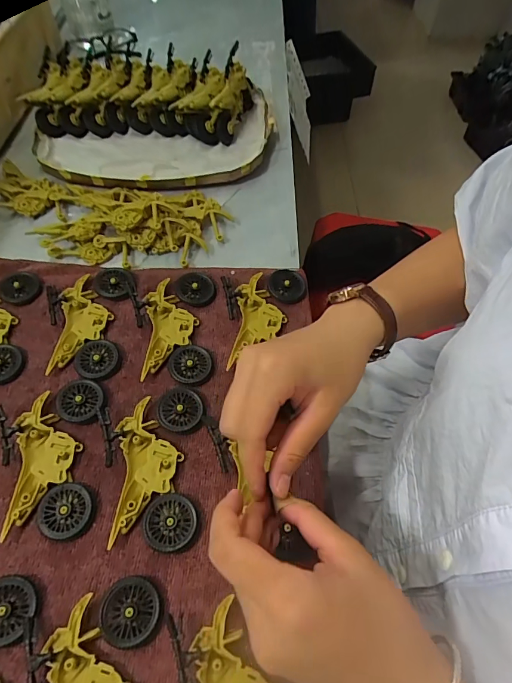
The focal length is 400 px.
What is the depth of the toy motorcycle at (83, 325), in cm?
36.7
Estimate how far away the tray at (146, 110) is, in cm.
51.7
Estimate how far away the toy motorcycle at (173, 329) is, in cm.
36.3
